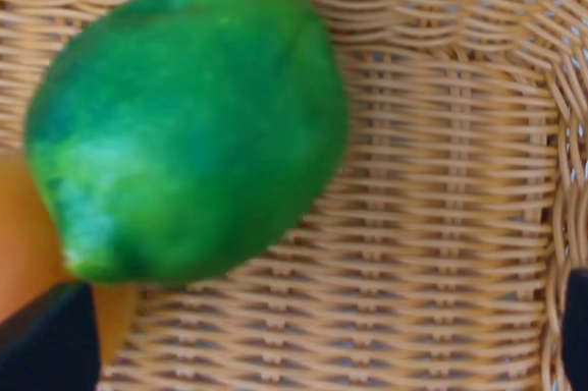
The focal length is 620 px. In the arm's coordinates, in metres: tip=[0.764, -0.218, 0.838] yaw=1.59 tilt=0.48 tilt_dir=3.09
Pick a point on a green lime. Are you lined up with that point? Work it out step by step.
Green lime: pixel (188, 125)
Spot straight below the gripper: (300, 258)
Error right in the picture ≈ -0.028 m
Error up in the picture ≈ 0.036 m
Picture right, in the arm's axes = (cos(yaw), sin(yaw)) = (cos(1.59), sin(1.59)) = (-0.019, 1.000)
Picture up, in the arm's axes = (-sin(yaw), cos(yaw)) = (-1.000, -0.019)
Move = error right × picture right + error up × picture up = -0.028 × (-0.019, 1.000) + 0.036 × (-1.000, -0.019) = (-0.035, -0.029) m
Goal = tip + move = (0.764, -0.218) + (-0.035, -0.029) = (0.729, -0.247) m
Distance to move = √((-0.035)² + (-0.029)²) = 0.045 m
Lined up (within 0.02 m)? 0.045 ≥ 0.02, so no
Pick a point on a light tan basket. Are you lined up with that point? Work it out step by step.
Light tan basket: pixel (453, 208)
Spot straight below the gripper: (300, 258)
Error right in the picture ≈ 0.052 m
Error up in the picture ≈ 0.017 m
Picture right, in the arm's axes = (cos(yaw), sin(yaw)) = (cos(1.59), sin(1.59)) = (-0.019, 1.000)
Picture up, in the arm's axes = (-sin(yaw), cos(yaw)) = (-1.000, -0.019)
Move = error right × picture right + error up × picture up = 0.052 × (-0.019, 1.000) + 0.017 × (-1.000, -0.019) = (-0.018, 0.052) m
Goal = tip + move = (0.764, -0.218) + (-0.018, 0.052) = (0.746, -0.166) m
Distance to move = √((-0.018)² + 0.052²) = 0.055 m
Lined up (within 0.02 m)? 0.055 ≥ 0.02, so no
